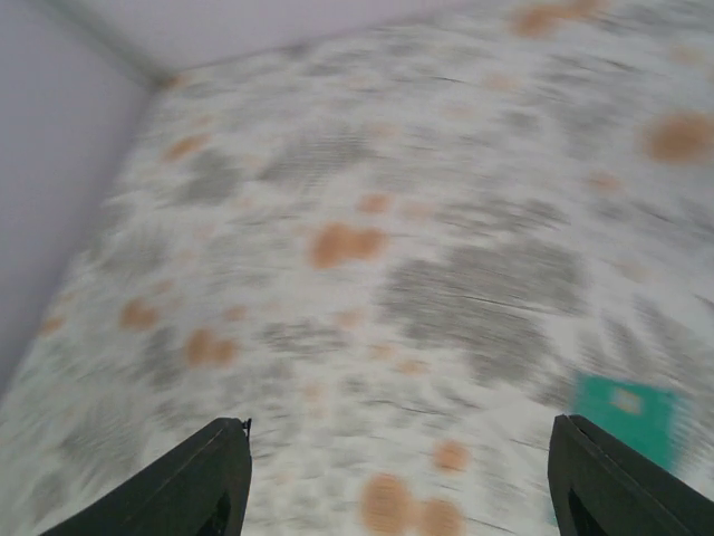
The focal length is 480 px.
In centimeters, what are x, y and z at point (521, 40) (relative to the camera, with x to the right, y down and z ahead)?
(14.2, -19.6, 40.3)

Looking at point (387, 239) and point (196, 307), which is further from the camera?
point (196, 307)

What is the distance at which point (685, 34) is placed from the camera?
31.9 cm

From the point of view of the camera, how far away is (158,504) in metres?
0.066

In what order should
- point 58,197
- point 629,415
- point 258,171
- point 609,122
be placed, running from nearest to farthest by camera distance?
point 629,415
point 609,122
point 258,171
point 58,197

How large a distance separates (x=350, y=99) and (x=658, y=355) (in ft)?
1.245

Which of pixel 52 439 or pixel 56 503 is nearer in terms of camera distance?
pixel 56 503

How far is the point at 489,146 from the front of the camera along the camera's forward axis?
37.8cm

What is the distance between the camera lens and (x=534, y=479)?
0.265 m

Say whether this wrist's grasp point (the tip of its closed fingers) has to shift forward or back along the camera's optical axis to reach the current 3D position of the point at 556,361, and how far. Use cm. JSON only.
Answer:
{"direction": "forward", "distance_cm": 19.0}

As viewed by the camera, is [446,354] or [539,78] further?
[539,78]

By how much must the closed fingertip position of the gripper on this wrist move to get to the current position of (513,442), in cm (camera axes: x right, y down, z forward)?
(8.5, 7.1, 18.6)

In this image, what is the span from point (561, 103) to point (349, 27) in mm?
299

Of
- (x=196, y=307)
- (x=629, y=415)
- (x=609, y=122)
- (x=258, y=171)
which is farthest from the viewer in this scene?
(x=258, y=171)

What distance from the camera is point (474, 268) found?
343 mm

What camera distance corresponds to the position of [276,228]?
1.607ft

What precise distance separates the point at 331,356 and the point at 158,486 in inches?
12.60

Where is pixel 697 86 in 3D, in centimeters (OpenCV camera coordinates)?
(22.6, -12.0, 29.9)

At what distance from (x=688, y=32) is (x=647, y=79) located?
4.3 cm

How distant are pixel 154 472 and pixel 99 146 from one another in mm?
813

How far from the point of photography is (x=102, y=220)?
725 millimetres

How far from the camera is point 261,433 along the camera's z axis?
0.395 m

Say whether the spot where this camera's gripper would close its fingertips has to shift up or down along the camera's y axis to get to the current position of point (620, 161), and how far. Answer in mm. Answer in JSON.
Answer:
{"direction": "up", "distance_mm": 107}

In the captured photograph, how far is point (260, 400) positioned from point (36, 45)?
2.026 feet

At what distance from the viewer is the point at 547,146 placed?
1.139 feet

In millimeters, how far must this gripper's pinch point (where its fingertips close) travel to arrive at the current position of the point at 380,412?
255

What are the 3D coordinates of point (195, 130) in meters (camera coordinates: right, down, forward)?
(-0.218, -0.188, 0.673)
